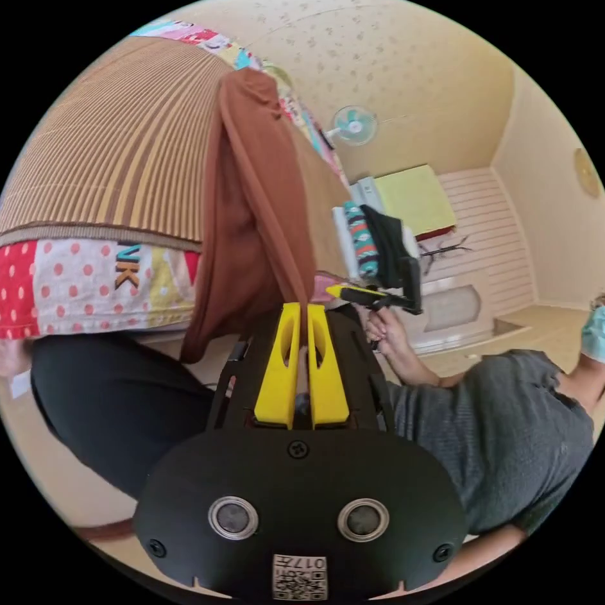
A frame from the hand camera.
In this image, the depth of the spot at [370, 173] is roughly 2.44 m.
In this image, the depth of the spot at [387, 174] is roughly 2.45 m.
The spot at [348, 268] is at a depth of 0.93 m.
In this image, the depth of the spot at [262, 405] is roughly 0.06 m.
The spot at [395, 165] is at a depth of 2.22 m.
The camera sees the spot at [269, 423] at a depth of 0.06 m.
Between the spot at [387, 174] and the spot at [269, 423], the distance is 3.59 m.
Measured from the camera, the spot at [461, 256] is 2.31 m away.
